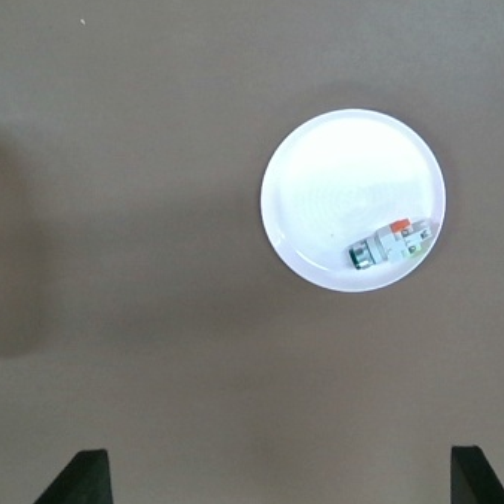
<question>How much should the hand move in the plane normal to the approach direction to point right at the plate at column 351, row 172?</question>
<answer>Right: 47 mm; up: 87 mm.</answer>
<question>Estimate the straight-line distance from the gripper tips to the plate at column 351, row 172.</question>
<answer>Roughly 445 mm.</answer>
